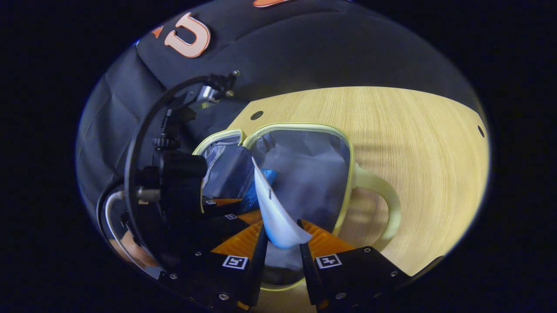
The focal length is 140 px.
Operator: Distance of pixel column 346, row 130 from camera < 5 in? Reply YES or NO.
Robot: NO
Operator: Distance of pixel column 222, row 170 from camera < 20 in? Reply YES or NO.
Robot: YES
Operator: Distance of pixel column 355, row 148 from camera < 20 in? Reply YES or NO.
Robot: YES
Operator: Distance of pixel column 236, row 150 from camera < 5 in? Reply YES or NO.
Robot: NO
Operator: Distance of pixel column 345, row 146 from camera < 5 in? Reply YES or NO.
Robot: NO
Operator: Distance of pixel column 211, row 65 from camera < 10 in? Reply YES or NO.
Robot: NO
